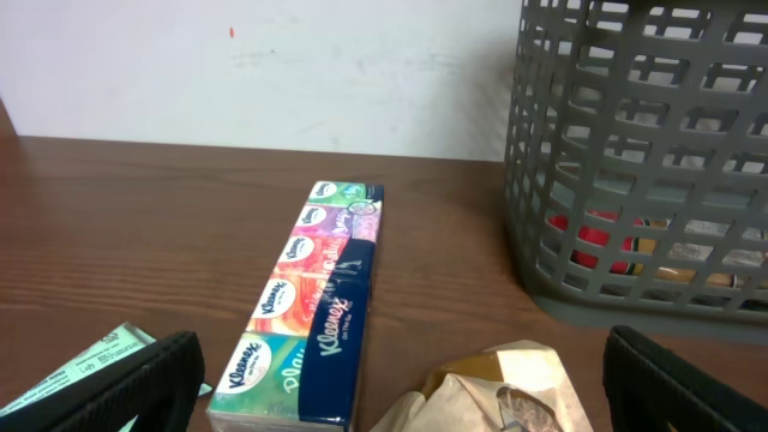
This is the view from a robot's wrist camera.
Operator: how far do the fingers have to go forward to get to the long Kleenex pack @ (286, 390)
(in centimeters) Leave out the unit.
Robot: 7.5
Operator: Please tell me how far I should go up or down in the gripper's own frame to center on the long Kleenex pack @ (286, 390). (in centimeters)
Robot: 10.3 down
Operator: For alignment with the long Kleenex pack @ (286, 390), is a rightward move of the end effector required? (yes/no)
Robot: No.
